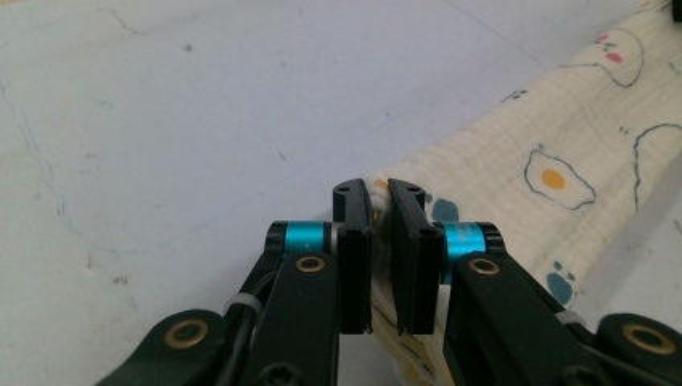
the cloth at (x=555, y=145) distance from lens: 6 inches
pixel (x=554, y=23) depth: 11 inches
distance camera to pixel (x=86, y=198): 6 inches
pixel (x=105, y=184) camera depth: 6 inches
nearest to cam (pixel (x=106, y=319)|pixel (x=306, y=139)): pixel (x=106, y=319)
pixel (x=431, y=158) distance from viewpoint: 5 inches
estimated depth of pixel (x=319, y=82): 8 inches
